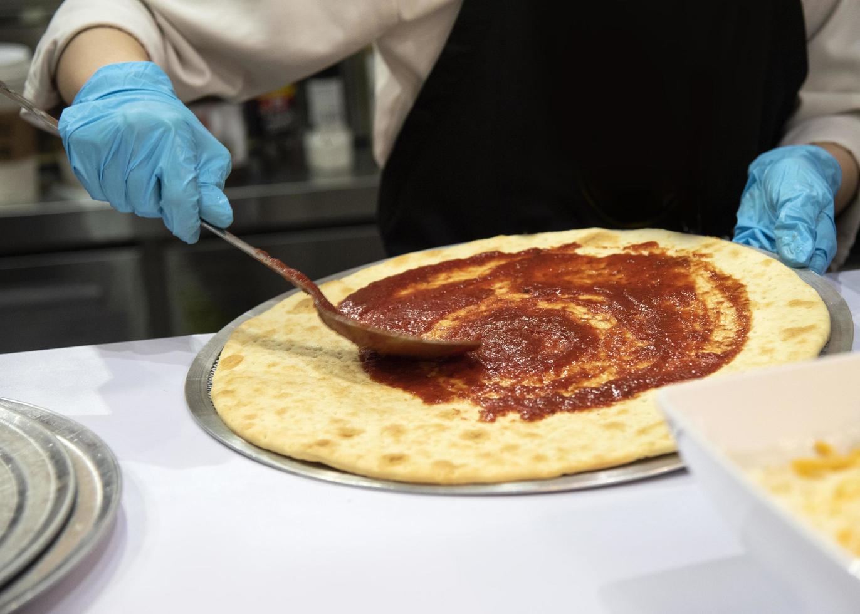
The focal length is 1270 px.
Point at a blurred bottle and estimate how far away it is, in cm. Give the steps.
Position in the image: (328, 124)
Edges: (325, 69), (330, 173)
Size in pixels = √((330 - 325)² + (173 - 69)²) = 104 px
Real size ≈ 14.4 cm
Distance = focal length · real size / size in pixels = 1270 · 14.4 / 104 = 175.8 cm
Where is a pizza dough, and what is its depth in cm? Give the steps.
Position in the image: (457, 435)
Edges: (220, 413), (827, 323)
Size in pixels = √((827 - 220)² + (413 - 323)²) = 614 px
Real size ≈ 37.5 cm
Distance = focal length · real size / size in pixels = 1270 · 37.5 / 614 = 77.6 cm
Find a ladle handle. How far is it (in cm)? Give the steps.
Position in the image: (272, 264)
Edges: (202, 219), (335, 309)
Size in pixels = √((335 - 202)² + (309 - 219)²) = 161 px
Real size ≈ 10.8 cm
Distance = focal length · real size / size in pixels = 1270 · 10.8 / 161 = 85.2 cm
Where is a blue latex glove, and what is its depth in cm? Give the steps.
Position in the image: (145, 150)
Edges: (83, 86), (221, 225)
Size in pixels = √((221 - 83)² + (225 - 86)²) = 196 px
Real size ≈ 13.7 cm
Distance = focal length · real size / size in pixels = 1270 · 13.7 / 196 = 88.8 cm
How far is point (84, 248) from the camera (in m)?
1.600
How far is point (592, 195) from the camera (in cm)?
112.2
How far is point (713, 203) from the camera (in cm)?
111.2
